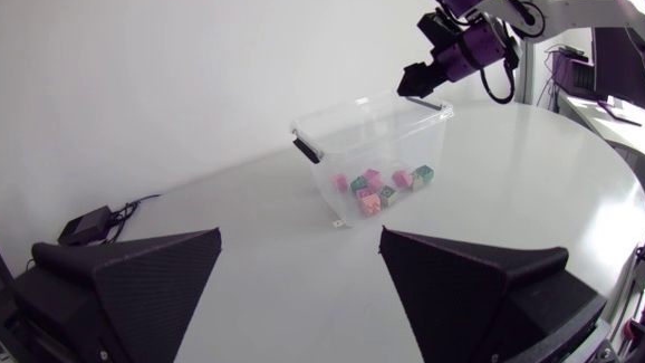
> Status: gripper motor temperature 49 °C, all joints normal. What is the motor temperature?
49 °C
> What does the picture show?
A robot workspace with a clear plastic bin holding pink and green blocks on a white table, with dark gripper fingers in the foreground and a purple and white robot arm behind.
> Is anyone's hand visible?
No, none visible.
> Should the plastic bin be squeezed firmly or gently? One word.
Gently
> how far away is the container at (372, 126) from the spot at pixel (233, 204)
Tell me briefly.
The spot at pixel (233, 204) and the container at (372, 126) are 384mm apart.
